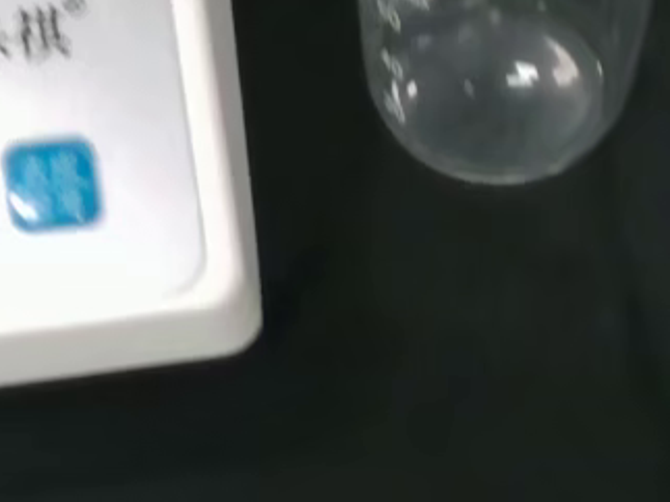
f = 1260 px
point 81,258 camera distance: 19 cm
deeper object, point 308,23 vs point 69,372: point 308,23
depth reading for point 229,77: 20 cm
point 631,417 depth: 21 cm
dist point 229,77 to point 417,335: 5 cm
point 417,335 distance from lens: 22 cm
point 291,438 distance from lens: 21 cm
